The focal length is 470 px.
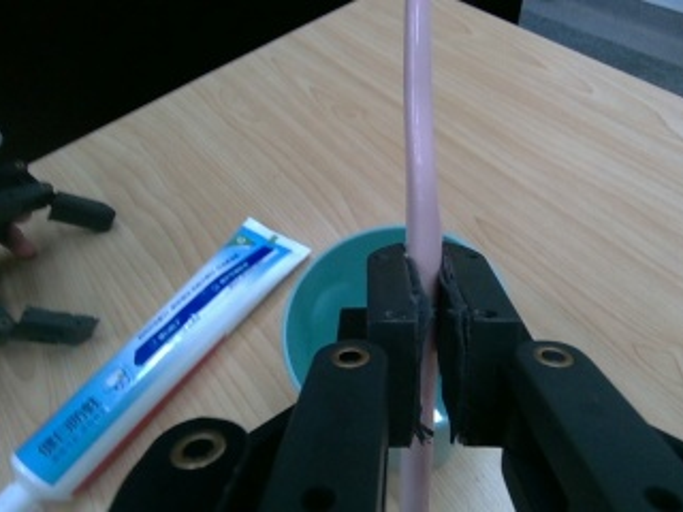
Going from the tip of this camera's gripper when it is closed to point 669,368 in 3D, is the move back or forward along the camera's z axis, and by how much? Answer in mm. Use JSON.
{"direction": "forward", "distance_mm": 125}

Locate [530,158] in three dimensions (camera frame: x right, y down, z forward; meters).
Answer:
(0.144, -0.074, 0.341)

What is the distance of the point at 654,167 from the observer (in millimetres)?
315

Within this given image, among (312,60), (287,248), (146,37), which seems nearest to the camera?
(287,248)

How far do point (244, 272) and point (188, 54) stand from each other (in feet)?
1.70

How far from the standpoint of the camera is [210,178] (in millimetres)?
391

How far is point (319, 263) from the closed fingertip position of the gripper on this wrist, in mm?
89

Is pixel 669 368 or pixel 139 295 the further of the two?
pixel 139 295

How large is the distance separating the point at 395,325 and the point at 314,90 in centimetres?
40.1

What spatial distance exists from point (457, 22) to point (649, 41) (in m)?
1.30

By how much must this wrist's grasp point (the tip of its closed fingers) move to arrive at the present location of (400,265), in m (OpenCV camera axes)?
(-0.007, -0.005, -0.021)

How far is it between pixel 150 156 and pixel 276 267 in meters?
0.19

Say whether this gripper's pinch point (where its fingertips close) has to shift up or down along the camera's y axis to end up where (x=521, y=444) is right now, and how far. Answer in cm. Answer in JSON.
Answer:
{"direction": "down", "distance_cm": 2.2}

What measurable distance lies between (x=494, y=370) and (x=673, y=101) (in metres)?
0.40

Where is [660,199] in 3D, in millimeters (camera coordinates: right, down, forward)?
(219, -39, 299)

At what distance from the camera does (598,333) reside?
0.833 ft

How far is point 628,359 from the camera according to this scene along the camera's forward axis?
0.795 feet

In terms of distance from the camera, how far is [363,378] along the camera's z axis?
0.215 feet

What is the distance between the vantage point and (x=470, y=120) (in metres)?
0.38

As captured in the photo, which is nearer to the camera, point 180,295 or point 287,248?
point 180,295

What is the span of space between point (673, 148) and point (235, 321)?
335mm

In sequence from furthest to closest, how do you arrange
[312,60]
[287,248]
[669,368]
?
1. [312,60]
2. [287,248]
3. [669,368]

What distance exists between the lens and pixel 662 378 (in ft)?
0.77

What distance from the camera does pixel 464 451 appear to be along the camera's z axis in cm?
23.2

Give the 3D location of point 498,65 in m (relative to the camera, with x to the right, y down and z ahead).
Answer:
(0.145, -0.176, 0.414)

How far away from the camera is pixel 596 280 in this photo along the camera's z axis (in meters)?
0.27

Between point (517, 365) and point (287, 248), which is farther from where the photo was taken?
point (287, 248)
